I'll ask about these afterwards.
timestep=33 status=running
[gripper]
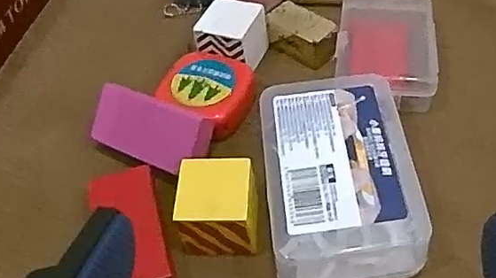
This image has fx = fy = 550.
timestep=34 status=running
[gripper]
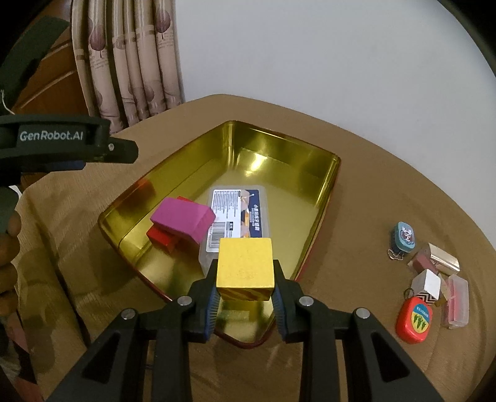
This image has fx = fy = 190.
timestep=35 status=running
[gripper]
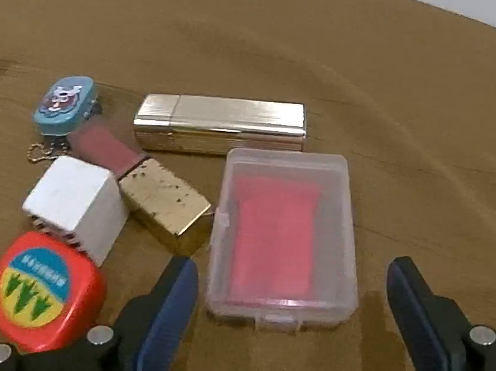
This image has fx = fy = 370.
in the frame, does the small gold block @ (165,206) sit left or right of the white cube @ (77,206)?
right
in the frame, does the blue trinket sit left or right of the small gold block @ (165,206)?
left
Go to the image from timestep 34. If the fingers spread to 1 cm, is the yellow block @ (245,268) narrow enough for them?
no
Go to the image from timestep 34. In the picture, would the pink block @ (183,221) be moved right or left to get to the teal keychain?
right
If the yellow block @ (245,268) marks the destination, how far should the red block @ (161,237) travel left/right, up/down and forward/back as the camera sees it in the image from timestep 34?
right: 8 cm, down: 0 cm and back: 7 cm
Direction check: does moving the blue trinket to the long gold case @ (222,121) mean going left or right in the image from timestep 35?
right
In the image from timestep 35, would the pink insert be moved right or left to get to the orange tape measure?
left
